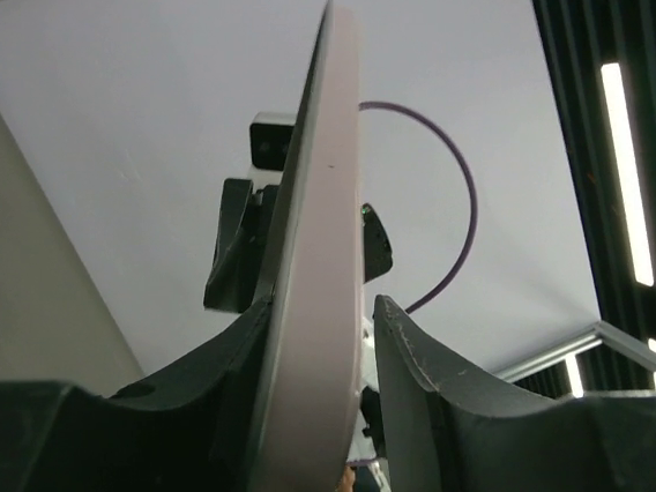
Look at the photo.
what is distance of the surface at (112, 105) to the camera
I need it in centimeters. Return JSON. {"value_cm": 76.0}
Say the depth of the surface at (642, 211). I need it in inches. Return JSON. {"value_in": 76.6}
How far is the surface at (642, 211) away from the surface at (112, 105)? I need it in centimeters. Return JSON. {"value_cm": 209.7}
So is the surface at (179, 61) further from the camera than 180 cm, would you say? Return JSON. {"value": false}
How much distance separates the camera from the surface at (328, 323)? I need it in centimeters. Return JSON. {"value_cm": 8.8}
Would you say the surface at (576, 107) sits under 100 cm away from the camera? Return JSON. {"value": false}
